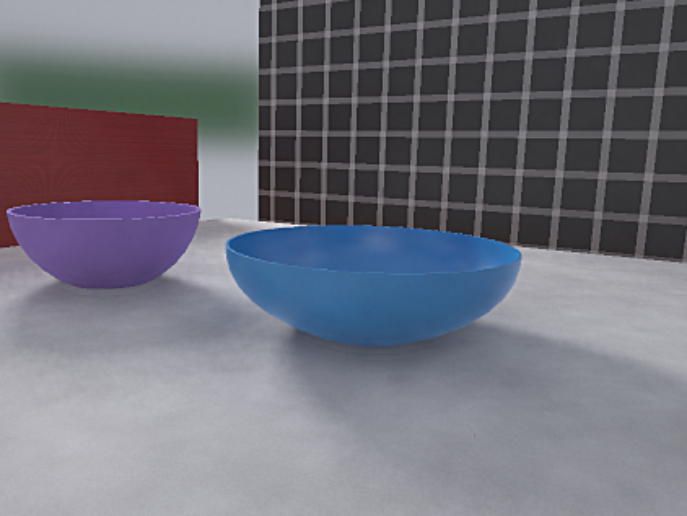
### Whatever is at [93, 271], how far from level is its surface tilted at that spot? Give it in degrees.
49°

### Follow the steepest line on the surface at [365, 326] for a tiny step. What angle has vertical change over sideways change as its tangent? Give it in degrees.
44°

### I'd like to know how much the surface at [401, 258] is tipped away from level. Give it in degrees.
57°

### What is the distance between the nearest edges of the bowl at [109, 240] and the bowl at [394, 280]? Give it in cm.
7.0cm

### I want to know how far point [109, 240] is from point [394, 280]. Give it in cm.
22.8cm

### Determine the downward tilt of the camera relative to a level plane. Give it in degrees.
10°

